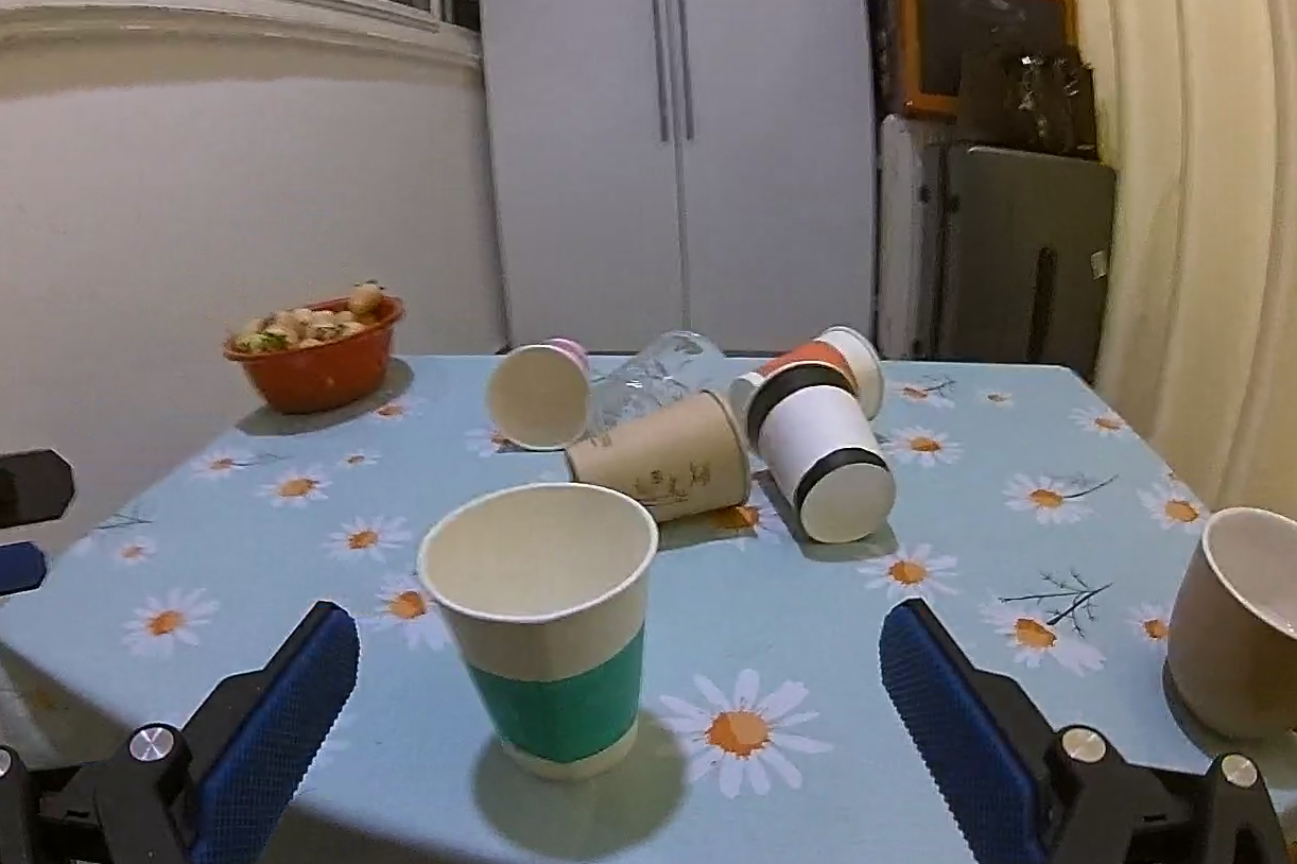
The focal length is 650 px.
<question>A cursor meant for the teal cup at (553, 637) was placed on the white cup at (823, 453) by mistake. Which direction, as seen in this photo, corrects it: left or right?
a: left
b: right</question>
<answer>a: left</answer>
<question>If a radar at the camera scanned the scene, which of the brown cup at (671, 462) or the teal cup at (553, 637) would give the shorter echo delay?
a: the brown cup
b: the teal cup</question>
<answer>b: the teal cup</answer>
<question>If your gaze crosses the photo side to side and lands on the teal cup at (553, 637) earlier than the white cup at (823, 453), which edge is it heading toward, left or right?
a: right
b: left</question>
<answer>a: right</answer>
